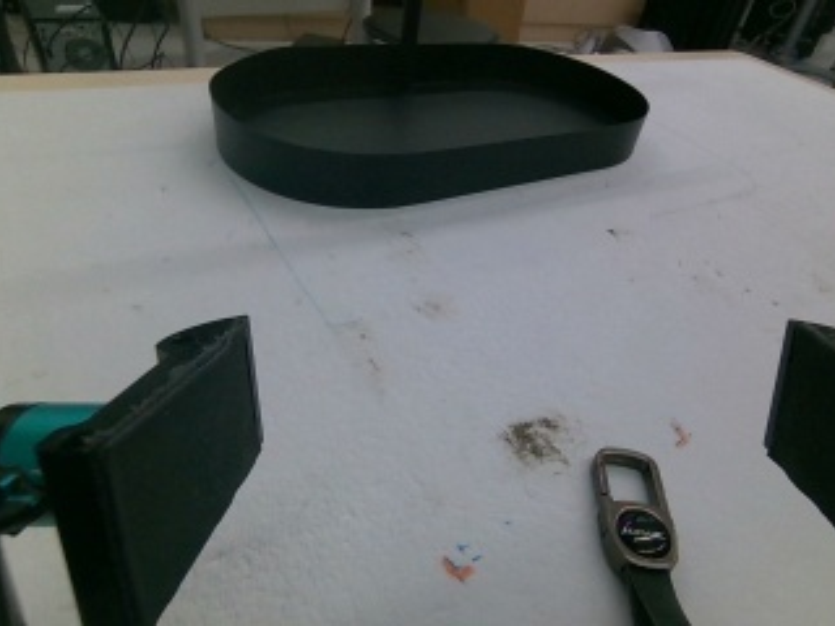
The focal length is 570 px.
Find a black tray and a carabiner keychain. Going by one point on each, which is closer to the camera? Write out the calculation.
Black tray: at (369, 126), depth: about 36.4 cm
Carabiner keychain: at (635, 522), depth: about 16.7 cm
Comparison: 16.7 < 36.4
Answer: carabiner keychain
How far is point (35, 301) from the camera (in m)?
0.208
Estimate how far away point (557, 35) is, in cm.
214.6
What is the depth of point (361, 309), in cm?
23.2
